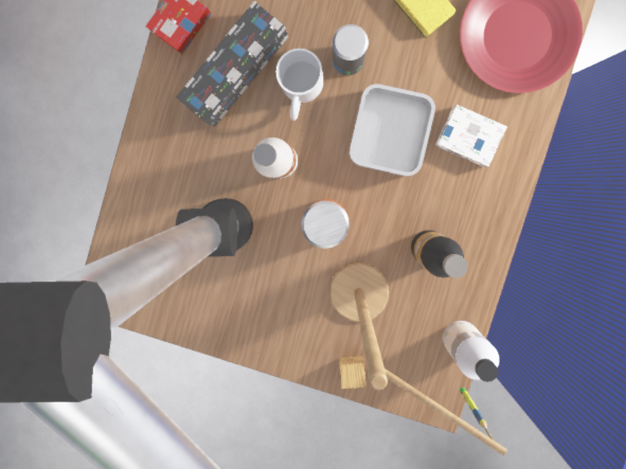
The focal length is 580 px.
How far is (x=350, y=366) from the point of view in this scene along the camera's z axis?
991 mm

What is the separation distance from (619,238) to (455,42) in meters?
0.504

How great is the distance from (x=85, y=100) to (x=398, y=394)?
1391 millimetres

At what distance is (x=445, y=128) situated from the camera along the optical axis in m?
0.963

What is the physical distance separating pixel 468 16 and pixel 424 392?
0.643 m

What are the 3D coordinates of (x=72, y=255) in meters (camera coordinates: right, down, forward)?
(-0.785, 0.069, 1.888)

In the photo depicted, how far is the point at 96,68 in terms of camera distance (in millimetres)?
1830

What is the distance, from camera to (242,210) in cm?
98.0

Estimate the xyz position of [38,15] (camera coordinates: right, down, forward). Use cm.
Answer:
(-88.1, -70.4, 182.1)

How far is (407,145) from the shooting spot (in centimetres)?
99.2

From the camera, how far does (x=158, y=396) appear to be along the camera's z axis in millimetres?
1919

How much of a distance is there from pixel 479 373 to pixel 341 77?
522 mm

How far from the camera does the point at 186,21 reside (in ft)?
3.138

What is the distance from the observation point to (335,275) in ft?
3.306

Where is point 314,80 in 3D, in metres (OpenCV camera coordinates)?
(0.002, -0.263, 0.987)

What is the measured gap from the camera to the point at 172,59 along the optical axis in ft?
3.270

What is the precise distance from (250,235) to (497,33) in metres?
0.538
